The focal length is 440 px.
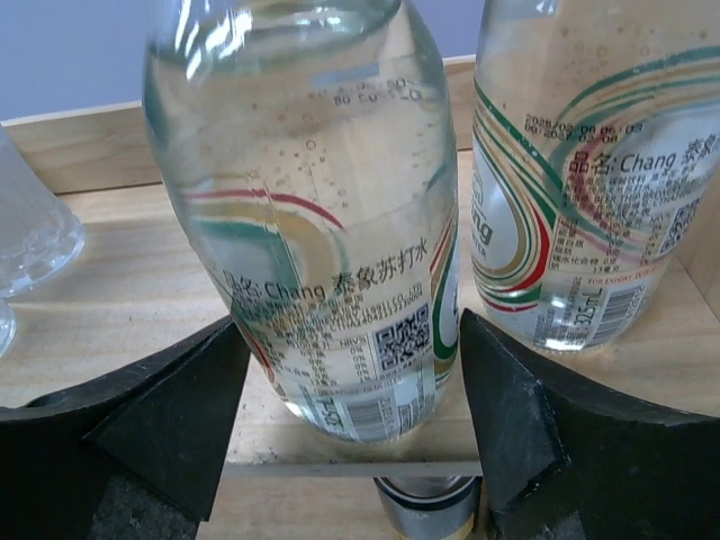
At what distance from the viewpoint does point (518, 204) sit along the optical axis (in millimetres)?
121

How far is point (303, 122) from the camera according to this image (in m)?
0.075

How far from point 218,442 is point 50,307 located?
16.4cm

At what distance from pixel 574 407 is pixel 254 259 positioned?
0.062 meters

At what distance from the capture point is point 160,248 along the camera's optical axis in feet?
0.806

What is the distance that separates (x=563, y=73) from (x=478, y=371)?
0.076m

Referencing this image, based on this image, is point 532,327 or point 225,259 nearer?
point 225,259

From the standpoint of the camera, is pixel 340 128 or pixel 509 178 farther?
pixel 509 178

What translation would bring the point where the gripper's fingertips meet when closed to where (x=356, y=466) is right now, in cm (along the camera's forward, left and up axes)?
(0.1, -0.1, -4.9)

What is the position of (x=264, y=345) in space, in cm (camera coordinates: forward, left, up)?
(10.8, 2.5, -1.9)

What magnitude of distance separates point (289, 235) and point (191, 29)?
0.038 metres

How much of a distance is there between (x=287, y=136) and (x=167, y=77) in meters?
0.025

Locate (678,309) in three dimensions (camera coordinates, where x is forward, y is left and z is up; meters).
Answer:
(0.169, -0.120, -0.016)

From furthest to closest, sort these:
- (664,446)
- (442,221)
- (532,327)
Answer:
1. (532,327)
2. (442,221)
3. (664,446)

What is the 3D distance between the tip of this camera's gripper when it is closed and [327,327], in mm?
52

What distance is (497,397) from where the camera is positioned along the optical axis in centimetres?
10.2

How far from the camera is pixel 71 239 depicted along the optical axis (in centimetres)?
25.0

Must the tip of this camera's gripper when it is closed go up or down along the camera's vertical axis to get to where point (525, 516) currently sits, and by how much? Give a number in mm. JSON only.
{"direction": "down", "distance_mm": 30}

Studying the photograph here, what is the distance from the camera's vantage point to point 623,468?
2.06 inches

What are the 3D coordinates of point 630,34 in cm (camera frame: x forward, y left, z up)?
(8.9, -5.3, 4.7)

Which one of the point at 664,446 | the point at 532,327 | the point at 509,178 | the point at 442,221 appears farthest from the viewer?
the point at 532,327

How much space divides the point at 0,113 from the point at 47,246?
0.245 metres

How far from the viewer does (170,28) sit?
75mm

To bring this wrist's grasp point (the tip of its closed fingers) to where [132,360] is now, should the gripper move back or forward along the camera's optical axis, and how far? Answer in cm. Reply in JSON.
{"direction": "forward", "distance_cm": 4.3}

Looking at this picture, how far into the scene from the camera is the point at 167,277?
0.746ft

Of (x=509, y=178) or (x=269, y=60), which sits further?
(x=509, y=178)

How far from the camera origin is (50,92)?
0.379 meters
